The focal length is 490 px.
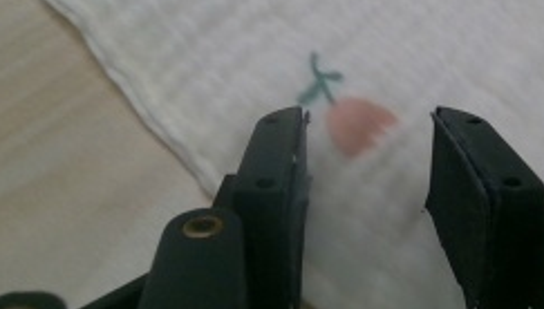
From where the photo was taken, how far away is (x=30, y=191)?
0.366 ft

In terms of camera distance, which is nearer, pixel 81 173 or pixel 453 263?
pixel 453 263

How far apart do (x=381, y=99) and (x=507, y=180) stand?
0.195 feet

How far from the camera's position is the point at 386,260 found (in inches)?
4.45

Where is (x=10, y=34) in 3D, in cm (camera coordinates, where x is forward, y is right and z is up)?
(12.5, -6.4, 3.0)

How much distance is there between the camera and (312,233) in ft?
0.373

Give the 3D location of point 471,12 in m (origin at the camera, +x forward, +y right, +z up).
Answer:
(0.141, 0.061, 0.044)

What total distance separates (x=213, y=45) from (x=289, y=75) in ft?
0.071

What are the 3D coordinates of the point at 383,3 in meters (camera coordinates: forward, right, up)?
(0.140, 0.033, 0.045)

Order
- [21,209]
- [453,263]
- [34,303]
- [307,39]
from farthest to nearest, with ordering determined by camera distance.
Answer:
[307,39] → [21,209] → [453,263] → [34,303]

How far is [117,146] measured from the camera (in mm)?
117

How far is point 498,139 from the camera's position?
0.271 ft

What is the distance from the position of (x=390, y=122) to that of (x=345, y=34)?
29 mm

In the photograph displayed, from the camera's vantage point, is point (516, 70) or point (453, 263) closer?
point (453, 263)

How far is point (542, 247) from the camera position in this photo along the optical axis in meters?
0.068

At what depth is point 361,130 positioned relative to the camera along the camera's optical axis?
124 millimetres

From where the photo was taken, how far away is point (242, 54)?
0.423 feet

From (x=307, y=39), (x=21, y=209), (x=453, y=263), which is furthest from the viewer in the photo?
(x=307, y=39)

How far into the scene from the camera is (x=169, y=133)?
119 mm

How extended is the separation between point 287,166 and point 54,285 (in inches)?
2.32

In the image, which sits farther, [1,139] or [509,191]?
[1,139]

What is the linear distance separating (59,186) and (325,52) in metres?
0.073
